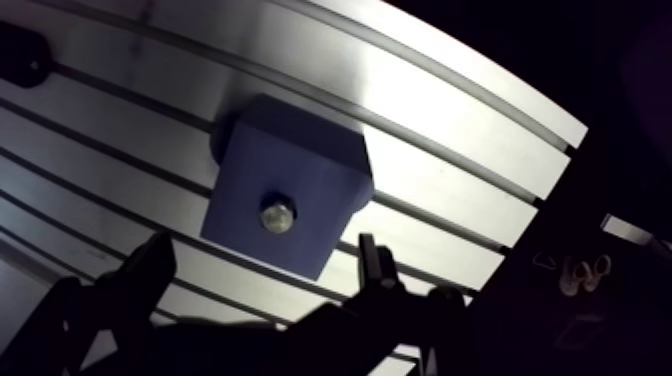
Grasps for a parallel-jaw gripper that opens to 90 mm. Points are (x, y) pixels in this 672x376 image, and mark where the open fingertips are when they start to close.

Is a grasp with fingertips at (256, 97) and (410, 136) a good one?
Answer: No

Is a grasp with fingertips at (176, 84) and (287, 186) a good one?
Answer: No

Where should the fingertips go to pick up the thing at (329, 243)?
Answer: [[212, 163], [355, 220]]

